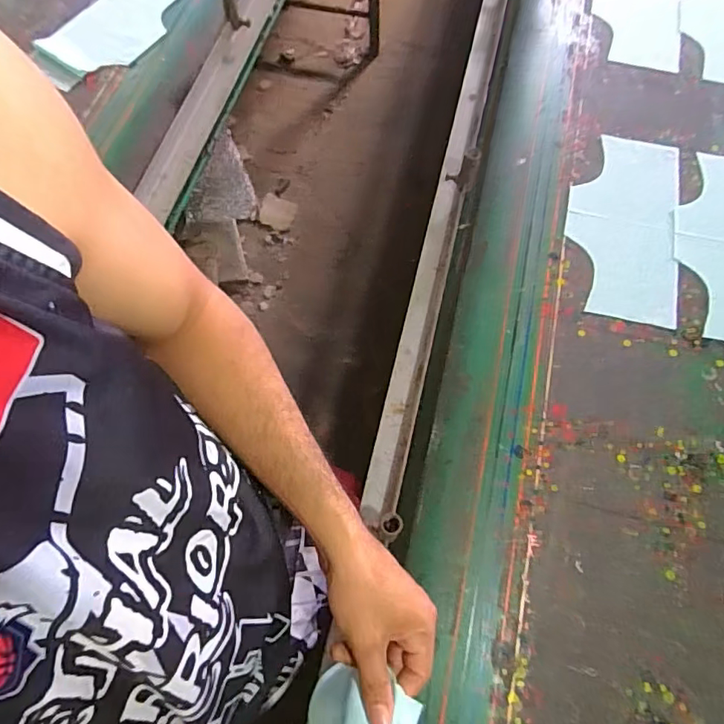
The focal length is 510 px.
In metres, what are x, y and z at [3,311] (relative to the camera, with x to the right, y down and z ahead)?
(-0.130, -0.019, 0.184)

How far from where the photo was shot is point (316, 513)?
0.41 metres

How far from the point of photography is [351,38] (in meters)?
2.12

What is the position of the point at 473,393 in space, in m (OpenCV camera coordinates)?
(0.136, 0.039, 0.619)

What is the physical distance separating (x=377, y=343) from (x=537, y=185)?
2.859 feet

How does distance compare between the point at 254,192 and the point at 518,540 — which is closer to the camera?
the point at 518,540

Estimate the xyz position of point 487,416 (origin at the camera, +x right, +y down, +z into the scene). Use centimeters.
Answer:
(15.0, 6.5, 60.5)

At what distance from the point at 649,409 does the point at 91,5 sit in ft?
3.55

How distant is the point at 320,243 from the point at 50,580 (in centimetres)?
159.1

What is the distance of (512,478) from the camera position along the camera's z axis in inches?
22.74

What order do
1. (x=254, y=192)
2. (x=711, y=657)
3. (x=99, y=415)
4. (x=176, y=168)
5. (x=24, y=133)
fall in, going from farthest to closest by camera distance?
(x=254, y=192) → (x=176, y=168) → (x=711, y=657) → (x=99, y=415) → (x=24, y=133)

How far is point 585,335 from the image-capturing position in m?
0.65

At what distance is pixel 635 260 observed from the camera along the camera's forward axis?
69.4 centimetres

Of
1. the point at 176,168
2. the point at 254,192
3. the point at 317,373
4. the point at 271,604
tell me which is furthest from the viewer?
the point at 254,192

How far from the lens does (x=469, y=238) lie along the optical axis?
2.372 feet

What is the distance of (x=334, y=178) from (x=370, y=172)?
0.13 meters

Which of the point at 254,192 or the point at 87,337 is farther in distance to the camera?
the point at 254,192

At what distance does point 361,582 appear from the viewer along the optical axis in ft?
1.28

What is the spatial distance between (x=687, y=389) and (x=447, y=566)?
36.6cm

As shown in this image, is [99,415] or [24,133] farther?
[99,415]

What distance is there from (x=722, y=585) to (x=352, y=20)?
230.7 centimetres

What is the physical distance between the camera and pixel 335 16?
6.801 feet

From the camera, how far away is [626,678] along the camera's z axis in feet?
1.65
